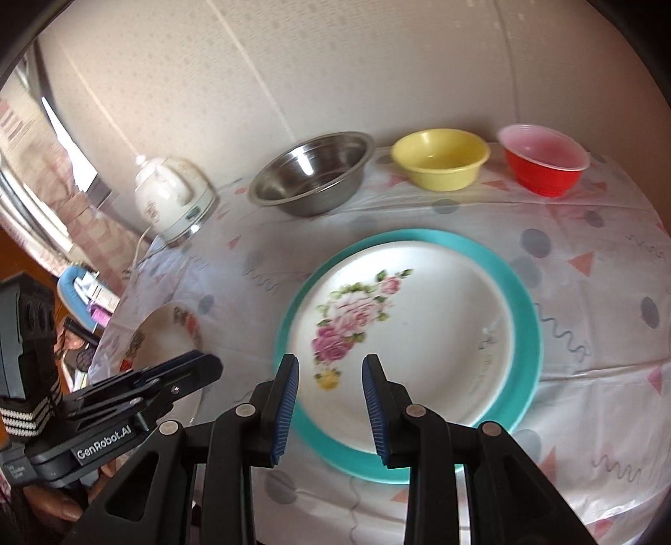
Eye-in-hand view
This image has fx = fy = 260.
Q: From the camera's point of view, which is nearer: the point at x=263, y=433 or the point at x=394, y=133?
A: point at x=263, y=433
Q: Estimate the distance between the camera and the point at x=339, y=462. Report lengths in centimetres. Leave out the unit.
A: 13.9
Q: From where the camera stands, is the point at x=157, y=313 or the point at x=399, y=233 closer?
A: point at x=399, y=233
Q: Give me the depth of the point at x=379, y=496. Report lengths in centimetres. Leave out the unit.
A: 12.3
